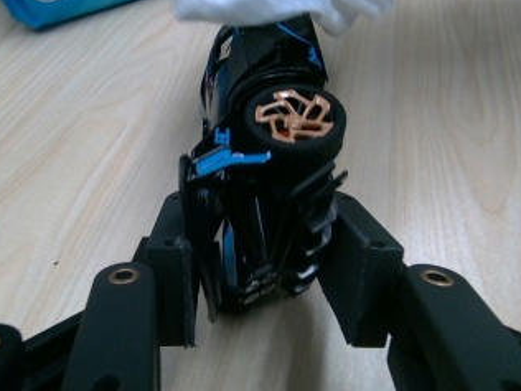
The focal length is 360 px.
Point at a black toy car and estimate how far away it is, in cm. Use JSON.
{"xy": [258, 183], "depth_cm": 6.8}
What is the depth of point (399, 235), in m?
0.129
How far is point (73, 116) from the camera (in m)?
0.186
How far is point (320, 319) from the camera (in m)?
0.113
